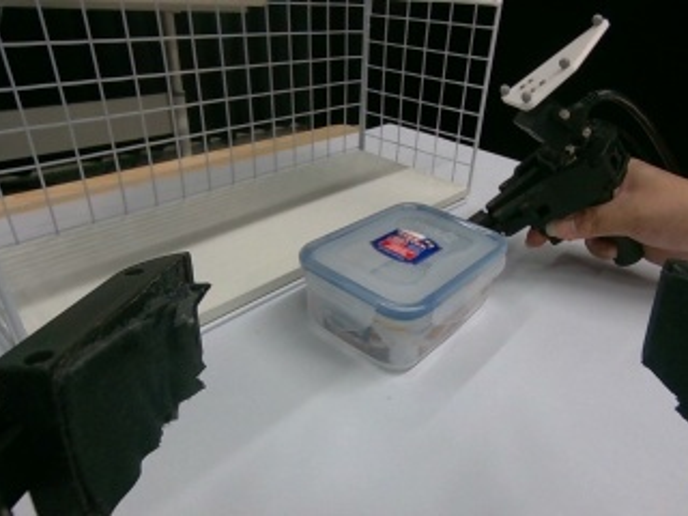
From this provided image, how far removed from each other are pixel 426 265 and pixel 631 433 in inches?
5.49

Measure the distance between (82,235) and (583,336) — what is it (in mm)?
366

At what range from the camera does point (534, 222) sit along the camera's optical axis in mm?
328

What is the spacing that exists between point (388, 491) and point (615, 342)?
0.625 feet

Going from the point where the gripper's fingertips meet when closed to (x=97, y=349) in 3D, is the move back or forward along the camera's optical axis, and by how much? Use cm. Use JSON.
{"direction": "back", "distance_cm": 4.6}

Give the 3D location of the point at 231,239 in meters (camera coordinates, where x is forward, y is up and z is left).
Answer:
(0.363, 0.014, 0.086)

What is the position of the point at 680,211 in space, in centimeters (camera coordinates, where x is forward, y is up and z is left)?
(29.9, 3.2, -22.9)

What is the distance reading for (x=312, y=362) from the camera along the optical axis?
274mm

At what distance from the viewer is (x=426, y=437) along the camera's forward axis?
22.9 centimetres

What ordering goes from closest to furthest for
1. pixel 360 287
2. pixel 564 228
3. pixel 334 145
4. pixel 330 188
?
pixel 360 287
pixel 564 228
pixel 330 188
pixel 334 145

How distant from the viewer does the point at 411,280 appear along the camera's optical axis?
0.258 metres

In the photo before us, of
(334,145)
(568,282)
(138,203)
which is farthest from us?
(334,145)

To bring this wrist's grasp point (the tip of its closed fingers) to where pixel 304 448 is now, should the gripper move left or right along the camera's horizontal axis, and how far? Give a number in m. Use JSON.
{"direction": "left", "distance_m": 0.037}

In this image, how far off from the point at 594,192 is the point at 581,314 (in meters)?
0.087

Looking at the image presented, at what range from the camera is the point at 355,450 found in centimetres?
22.2

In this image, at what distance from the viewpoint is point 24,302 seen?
288mm

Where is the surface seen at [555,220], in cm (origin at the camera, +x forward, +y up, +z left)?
(32.3, 2.7, -15.2)

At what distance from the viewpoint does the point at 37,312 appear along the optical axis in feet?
0.917

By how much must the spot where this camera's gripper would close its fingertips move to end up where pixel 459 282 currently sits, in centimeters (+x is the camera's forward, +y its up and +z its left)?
(15.0, -0.8, -4.7)

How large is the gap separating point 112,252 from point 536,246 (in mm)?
319

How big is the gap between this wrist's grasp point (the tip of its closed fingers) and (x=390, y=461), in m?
0.138

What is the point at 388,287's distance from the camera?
0.824 ft

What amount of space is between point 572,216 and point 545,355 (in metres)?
0.105

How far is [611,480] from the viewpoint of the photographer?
0.685 feet

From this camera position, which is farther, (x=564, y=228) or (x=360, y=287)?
(x=564, y=228)

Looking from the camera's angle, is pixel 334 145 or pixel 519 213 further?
pixel 334 145

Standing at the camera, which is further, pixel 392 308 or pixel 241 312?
pixel 241 312
